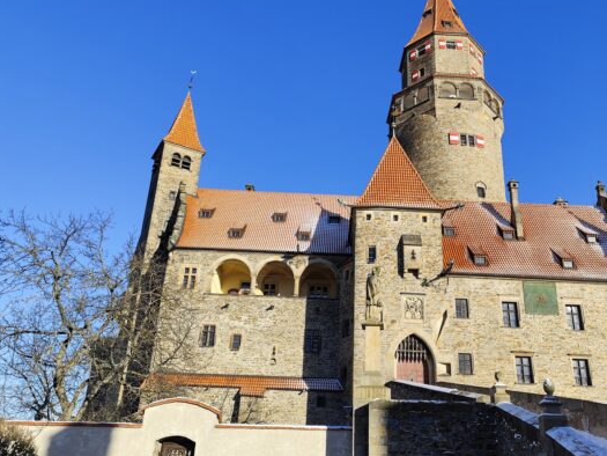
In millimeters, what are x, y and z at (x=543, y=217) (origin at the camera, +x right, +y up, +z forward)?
(13600, 621, 27756)

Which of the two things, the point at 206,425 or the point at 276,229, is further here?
the point at 276,229

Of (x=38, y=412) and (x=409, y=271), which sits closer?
(x=38, y=412)

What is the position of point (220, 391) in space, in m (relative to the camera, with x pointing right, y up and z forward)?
(-3.67, -7.23, 22.10)

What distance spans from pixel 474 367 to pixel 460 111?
18.1 meters

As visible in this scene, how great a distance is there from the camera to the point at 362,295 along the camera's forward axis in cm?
2156

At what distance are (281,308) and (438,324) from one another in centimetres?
787

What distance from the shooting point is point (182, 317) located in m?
24.0

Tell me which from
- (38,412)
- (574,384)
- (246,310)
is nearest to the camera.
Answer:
(38,412)

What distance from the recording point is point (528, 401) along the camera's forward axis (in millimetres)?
14555

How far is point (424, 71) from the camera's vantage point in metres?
35.4

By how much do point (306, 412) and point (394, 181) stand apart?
11.6 meters

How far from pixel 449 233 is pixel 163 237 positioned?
15549 mm

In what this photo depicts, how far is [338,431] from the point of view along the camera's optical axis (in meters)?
13.3

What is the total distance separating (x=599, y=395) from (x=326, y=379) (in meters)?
12.0

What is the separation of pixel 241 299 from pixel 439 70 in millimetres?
21249

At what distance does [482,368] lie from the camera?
21.2 metres

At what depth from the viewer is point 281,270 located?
27.8m

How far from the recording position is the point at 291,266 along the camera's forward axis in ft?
85.9

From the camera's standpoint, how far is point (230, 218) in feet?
95.1

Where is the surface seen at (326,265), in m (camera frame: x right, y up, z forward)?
(1.22, -1.98, 26.22)

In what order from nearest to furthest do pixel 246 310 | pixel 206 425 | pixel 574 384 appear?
pixel 206 425 → pixel 574 384 → pixel 246 310
